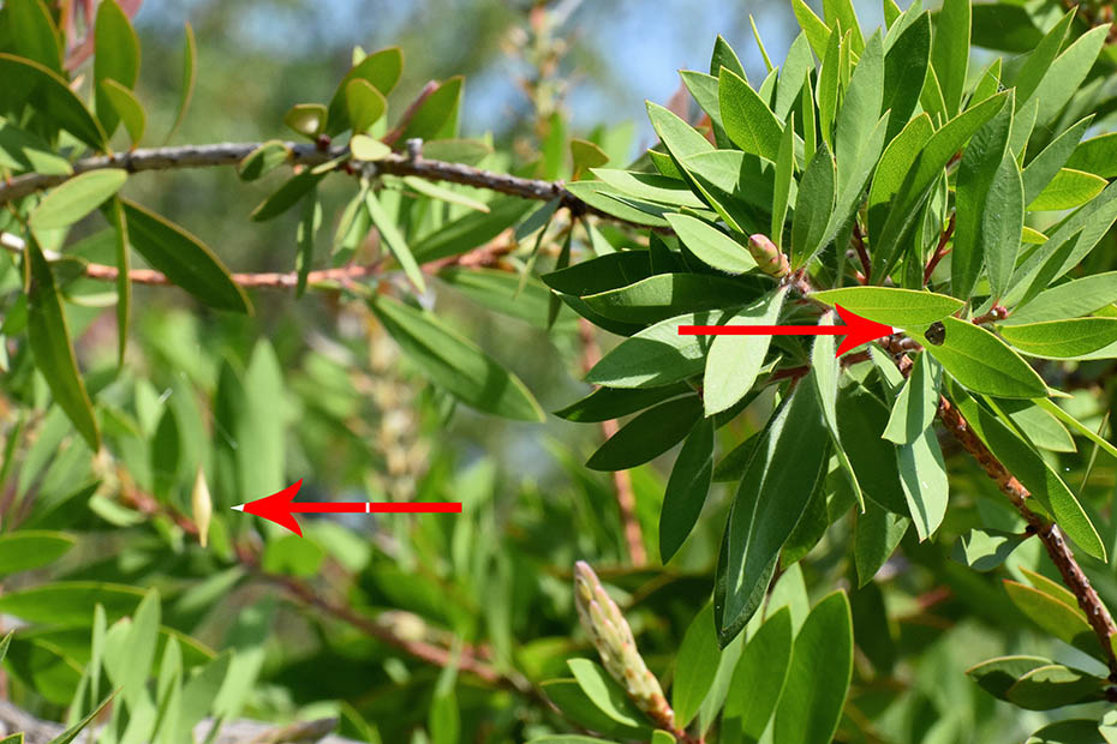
The real-world distance between the pointed bud located at (617, 646) and the narrow lanceolate leaf located at (769, 508) is approximately 6.2 centimetres.
The real-world distance between pixel (997, 118) and pixel (927, 226) is approximately 2.8 centimetres.
The real-world distance between pixel (63, 601) and pixel (177, 411) is approximately 8.5 centimetres.
The pointed bud located at (617, 646) has a depth from the camera of 37.3 centimetres.
Looking at the narrow lanceolate leaf located at (769, 508) and pixel (63, 601), the camera sits closer to the narrow lanceolate leaf located at (769, 508).
